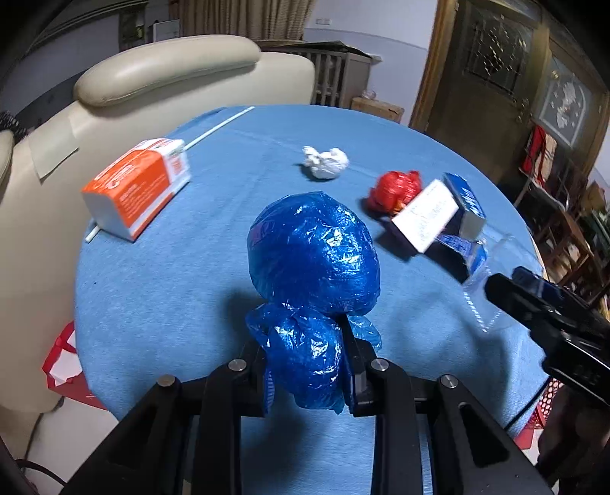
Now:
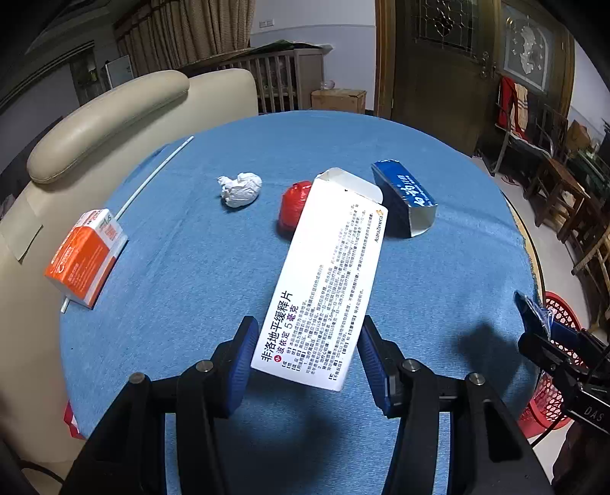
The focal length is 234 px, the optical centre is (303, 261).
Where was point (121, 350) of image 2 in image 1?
[177, 292]
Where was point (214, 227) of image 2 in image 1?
[298, 190]
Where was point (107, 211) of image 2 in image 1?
[180, 143]
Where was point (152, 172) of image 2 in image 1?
[212, 127]
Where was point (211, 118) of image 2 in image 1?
[270, 96]
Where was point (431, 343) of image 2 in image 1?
[484, 325]
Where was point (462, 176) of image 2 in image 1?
[498, 206]
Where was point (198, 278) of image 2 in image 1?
hidden
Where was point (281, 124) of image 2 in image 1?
[345, 119]
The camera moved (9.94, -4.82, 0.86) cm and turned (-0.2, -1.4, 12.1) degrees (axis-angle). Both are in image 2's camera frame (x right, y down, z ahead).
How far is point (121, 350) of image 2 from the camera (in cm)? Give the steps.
Same point in image 1: (177, 292)
Lens distortion: too large to triangulate
Depth by eye ≈ 18.9 cm
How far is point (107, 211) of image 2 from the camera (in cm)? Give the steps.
Same point in image 1: (180, 143)
Lens distortion: too large to triangulate
Depth by eye ≈ 24.5 cm
